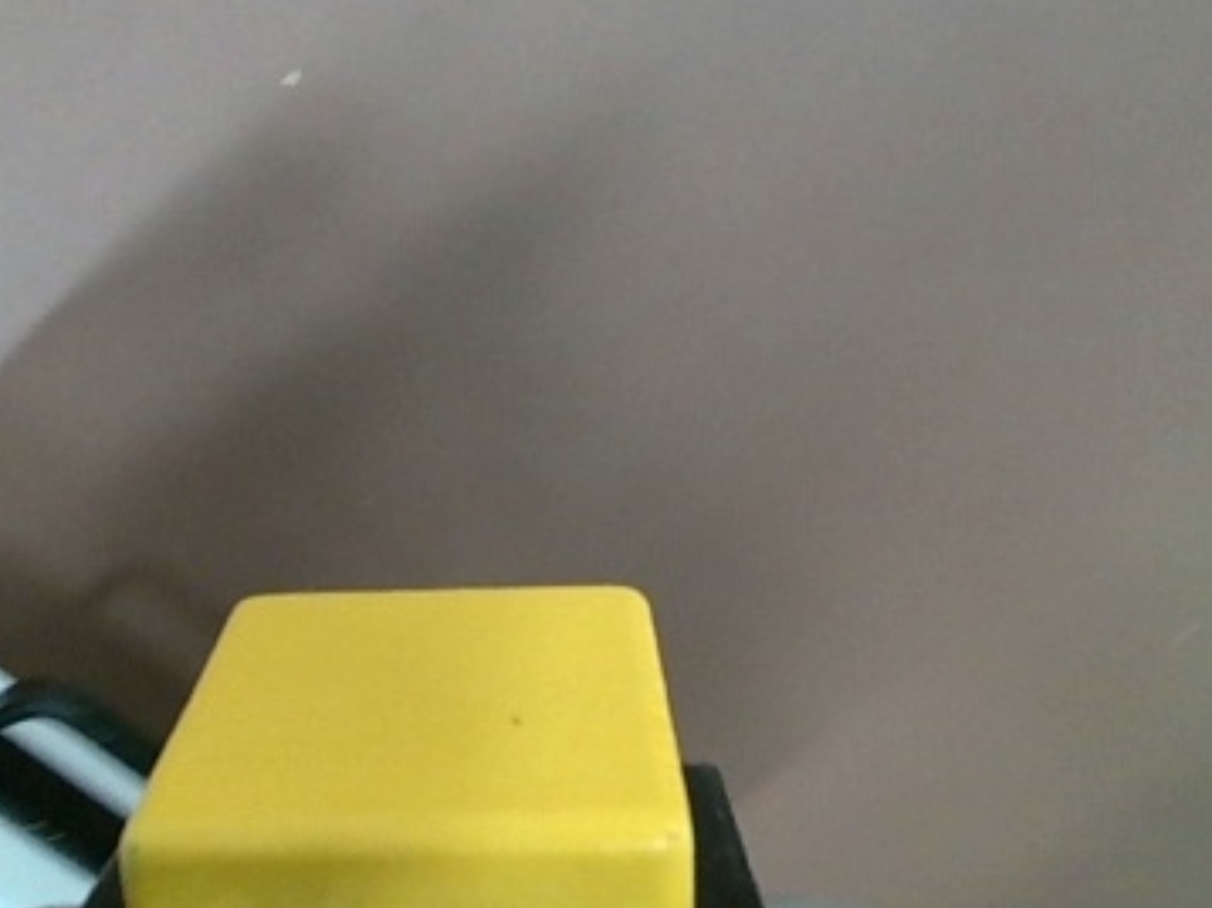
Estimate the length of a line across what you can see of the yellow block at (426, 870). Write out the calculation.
Physical size ≈ 5.1 cm
Edge pixels: (120, 870), (692, 870)
Size in pixels = 692 - 120 = 572 px
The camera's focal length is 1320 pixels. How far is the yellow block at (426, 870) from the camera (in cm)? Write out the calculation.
Distance from the camera = focal length * physical size / size in pixels = 1320 * 5.1 / 572 = 11.8 cm
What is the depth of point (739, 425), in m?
0.51
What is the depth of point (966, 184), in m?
0.49
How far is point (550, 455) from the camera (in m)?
0.51
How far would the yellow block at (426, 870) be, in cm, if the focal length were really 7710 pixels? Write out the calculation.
Distance from the camera = focal length * physical size / size in pixels = 7710 * 5.1 / 572 = 68.7 cm
